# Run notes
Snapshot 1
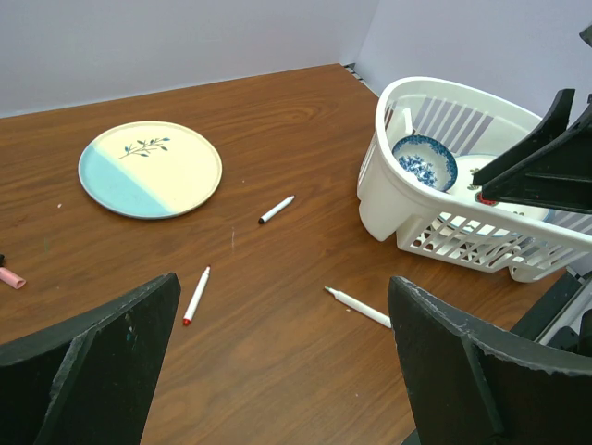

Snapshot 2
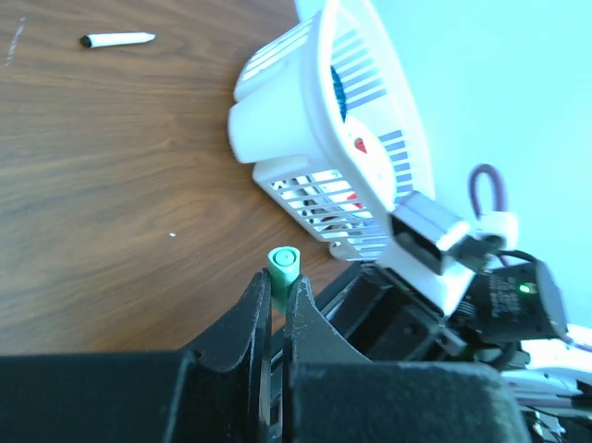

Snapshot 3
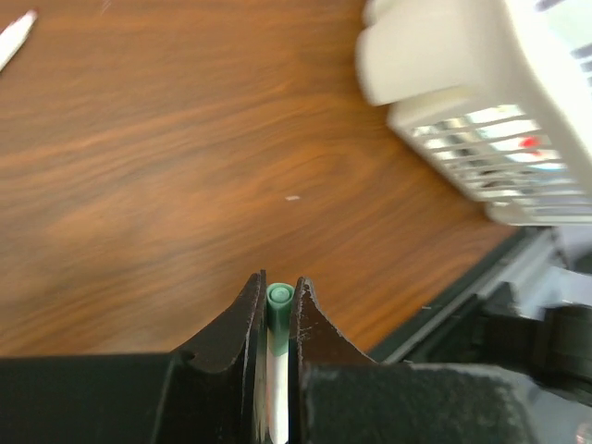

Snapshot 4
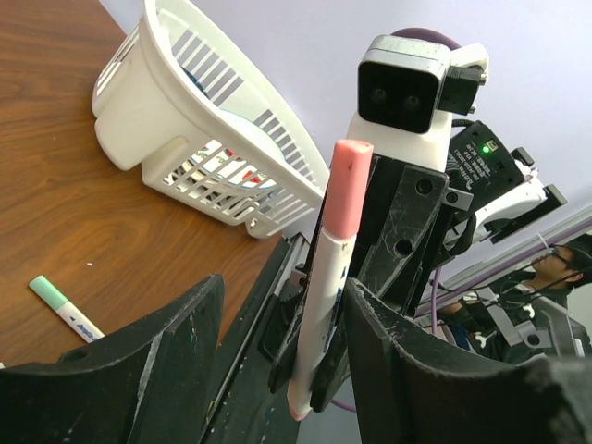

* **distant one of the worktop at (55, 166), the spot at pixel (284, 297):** The spot at pixel (284, 297)
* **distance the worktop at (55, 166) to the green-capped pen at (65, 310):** 16.8 centimetres
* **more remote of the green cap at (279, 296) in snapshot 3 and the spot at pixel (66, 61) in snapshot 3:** The spot at pixel (66, 61) in snapshot 3
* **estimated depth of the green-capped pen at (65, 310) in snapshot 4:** 29.3 centimetres
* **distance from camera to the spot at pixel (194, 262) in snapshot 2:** 37.5 centimetres
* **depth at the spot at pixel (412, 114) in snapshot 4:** 18.7 centimetres
